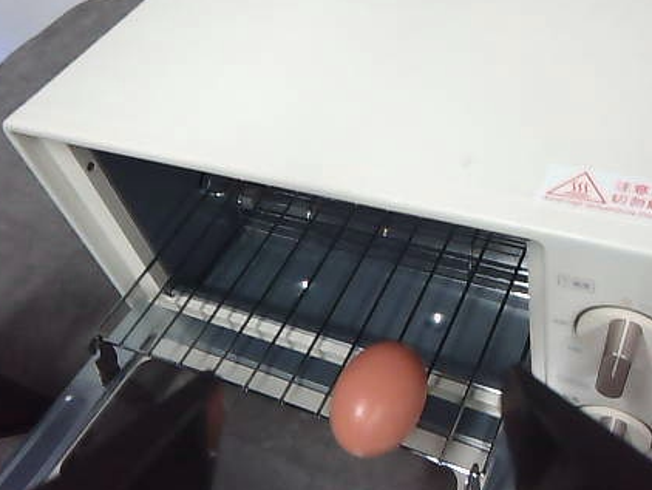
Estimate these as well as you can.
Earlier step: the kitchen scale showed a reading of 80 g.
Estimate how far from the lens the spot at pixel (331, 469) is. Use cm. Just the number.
42.4
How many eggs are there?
There is one egg.
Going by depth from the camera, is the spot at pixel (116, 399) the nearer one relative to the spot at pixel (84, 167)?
no
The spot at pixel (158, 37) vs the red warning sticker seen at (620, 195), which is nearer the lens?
red warning sticker seen at (620, 195)
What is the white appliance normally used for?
It is used for toasting, baking or heating food.
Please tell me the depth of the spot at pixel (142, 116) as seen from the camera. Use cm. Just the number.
35.5
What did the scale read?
80 g
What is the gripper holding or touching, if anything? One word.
Egg
